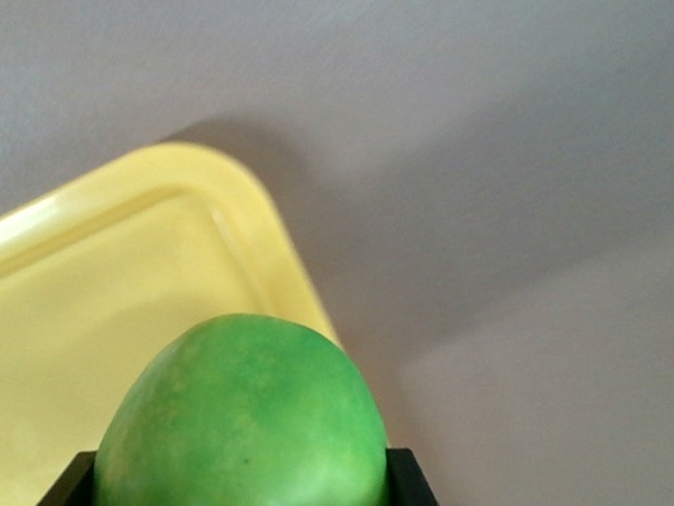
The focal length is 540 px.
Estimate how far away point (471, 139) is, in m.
0.22
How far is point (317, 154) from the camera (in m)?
0.22
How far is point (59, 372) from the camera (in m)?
0.24
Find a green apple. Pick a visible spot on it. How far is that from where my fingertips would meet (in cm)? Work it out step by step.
Where the fingertips would meet: at (245, 466), depth ≈ 16.4 cm
Green apple: at (241, 466), depth ≈ 11.8 cm
Forward = object depth - fingertip depth = 11.8 - 16.4 = -4.6 cm
Right of the fingertips ≈ 0.2 cm
Down from the fingertips ≈ -1.7 cm
Total distance = √(forward² + right² + down²) = √((-4.6)² + 0.2² + (-1.7)²) = 4.9 cm
